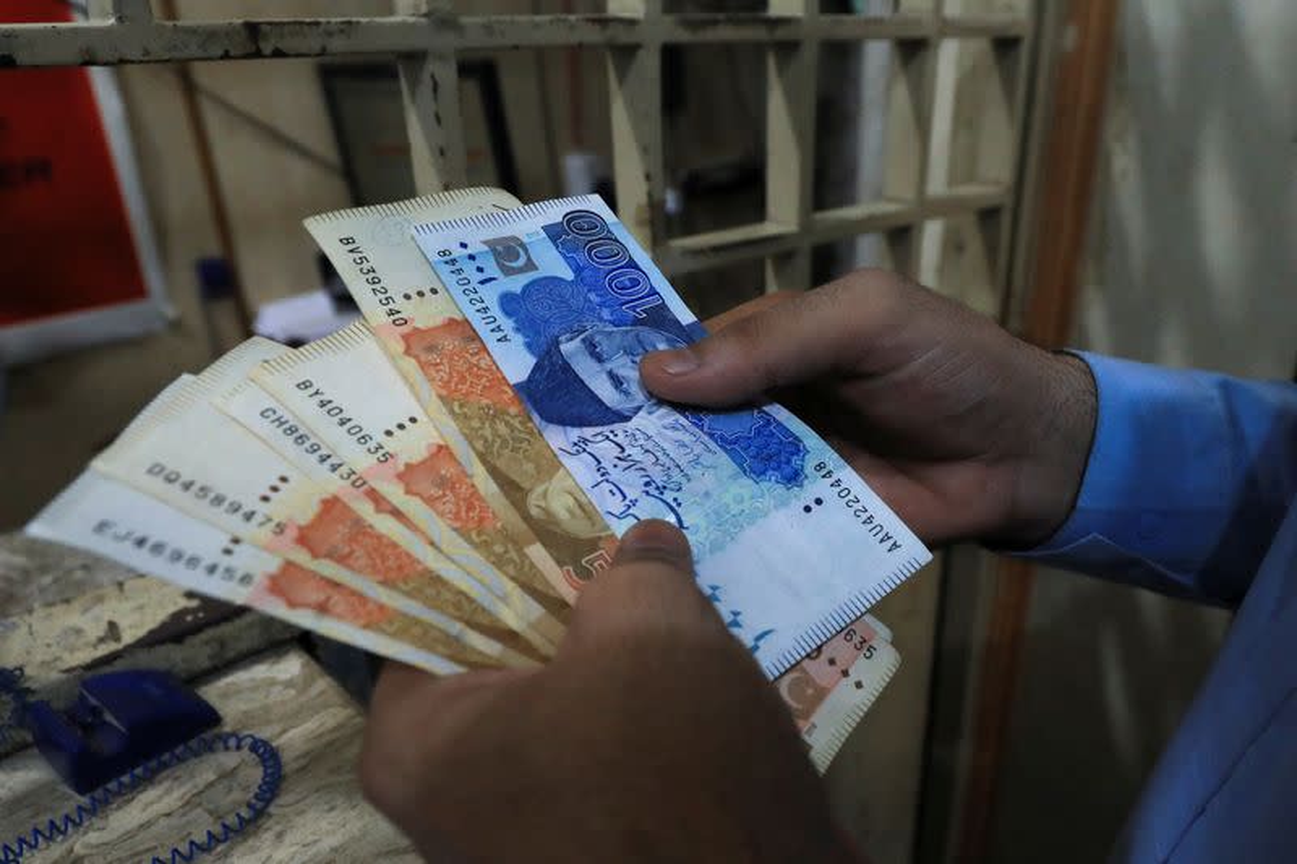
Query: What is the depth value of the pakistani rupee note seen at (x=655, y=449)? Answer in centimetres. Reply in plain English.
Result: Measured from the camera, the pakistani rupee note seen at (x=655, y=449) is 29.2 centimeters away.
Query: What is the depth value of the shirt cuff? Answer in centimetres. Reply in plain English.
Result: Measured from the camera, the shirt cuff is 37.5 centimeters away.
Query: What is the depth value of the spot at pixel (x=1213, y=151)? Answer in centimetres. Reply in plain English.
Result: Measured from the camera, the spot at pixel (x=1213, y=151) is 47.4 centimeters away.
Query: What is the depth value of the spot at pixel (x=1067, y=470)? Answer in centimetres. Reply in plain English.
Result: Measured from the camera, the spot at pixel (x=1067, y=470) is 37.5 centimeters away.
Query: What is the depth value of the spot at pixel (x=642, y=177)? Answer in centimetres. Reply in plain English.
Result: Measured from the camera, the spot at pixel (x=642, y=177) is 35.8 centimeters away.
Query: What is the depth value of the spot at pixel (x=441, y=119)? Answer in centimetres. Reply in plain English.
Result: Measured from the camera, the spot at pixel (x=441, y=119) is 30.5 centimeters away.
